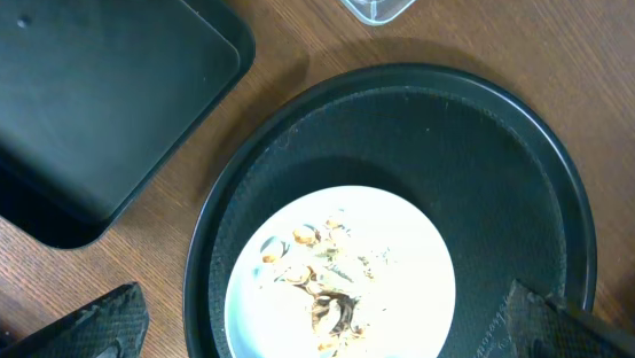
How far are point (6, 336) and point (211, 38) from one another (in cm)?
25.4

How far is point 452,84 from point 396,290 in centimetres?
18.0

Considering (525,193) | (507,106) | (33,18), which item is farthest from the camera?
(525,193)

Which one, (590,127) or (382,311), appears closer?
(382,311)

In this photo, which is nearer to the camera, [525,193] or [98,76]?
[98,76]

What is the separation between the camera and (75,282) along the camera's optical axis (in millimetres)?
273

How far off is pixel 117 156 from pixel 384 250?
21.6 centimetres

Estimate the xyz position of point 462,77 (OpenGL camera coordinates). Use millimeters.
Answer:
(121, 85, -304)

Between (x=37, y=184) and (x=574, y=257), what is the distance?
45.6 cm

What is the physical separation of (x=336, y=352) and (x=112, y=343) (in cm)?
25.8

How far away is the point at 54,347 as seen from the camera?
67 millimetres

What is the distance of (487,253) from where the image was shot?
33.9cm

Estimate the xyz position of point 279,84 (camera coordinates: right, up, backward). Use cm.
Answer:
(-3.0, 7.4, -29.1)

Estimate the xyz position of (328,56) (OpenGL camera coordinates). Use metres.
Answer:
(0.009, 0.098, -0.297)

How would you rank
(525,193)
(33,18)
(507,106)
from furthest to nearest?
(525,193) → (507,106) → (33,18)

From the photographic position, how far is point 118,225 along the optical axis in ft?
0.90

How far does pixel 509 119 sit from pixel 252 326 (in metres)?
0.28

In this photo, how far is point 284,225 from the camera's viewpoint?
0.963ft

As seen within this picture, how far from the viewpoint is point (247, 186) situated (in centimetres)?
29.0

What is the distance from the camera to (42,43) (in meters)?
0.26

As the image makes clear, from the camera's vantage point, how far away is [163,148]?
0.903ft

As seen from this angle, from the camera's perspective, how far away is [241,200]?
0.950 ft

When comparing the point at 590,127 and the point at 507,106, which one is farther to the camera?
the point at 590,127
